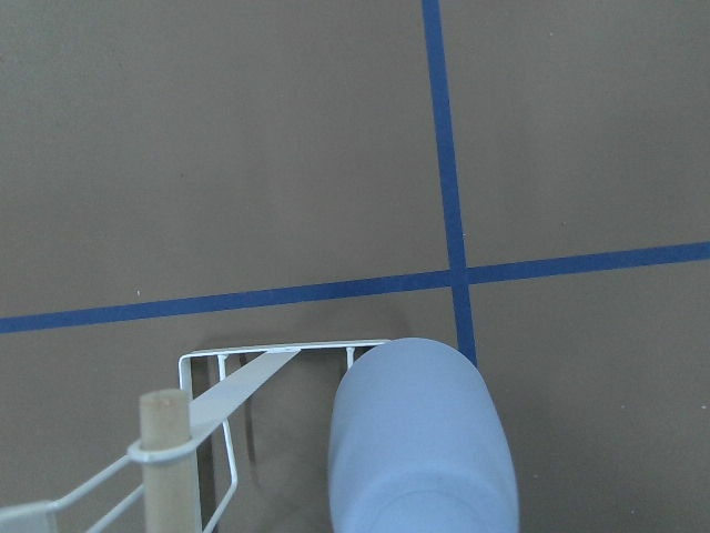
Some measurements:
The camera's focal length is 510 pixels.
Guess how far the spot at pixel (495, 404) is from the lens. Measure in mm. 309
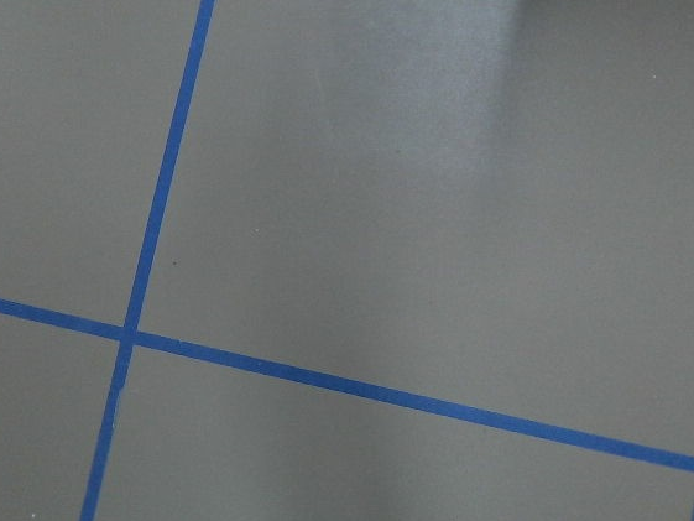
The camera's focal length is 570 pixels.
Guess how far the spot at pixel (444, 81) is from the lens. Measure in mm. 399
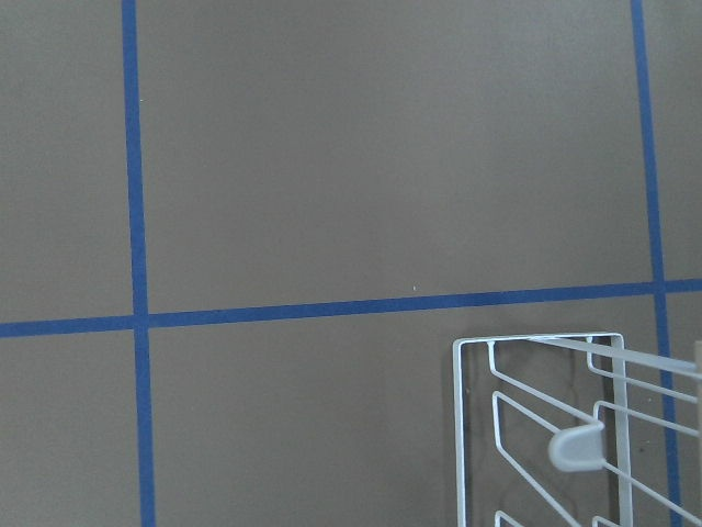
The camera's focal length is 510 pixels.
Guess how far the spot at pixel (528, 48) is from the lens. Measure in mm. 409
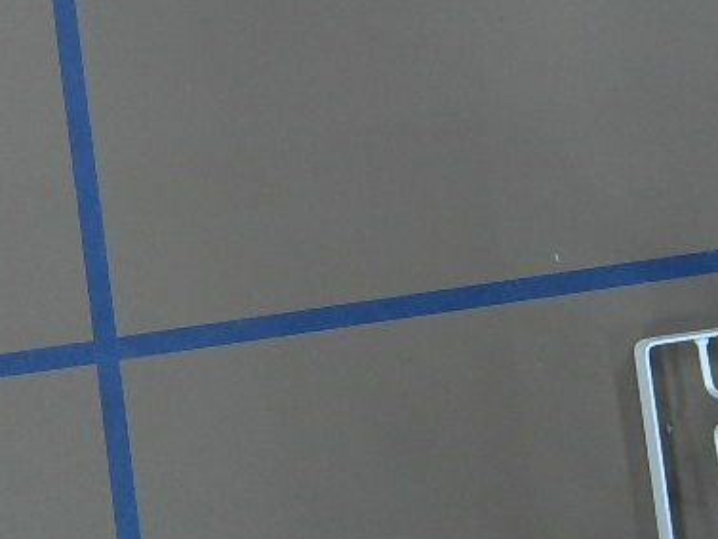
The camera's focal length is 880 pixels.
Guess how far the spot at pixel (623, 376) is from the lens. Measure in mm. 396
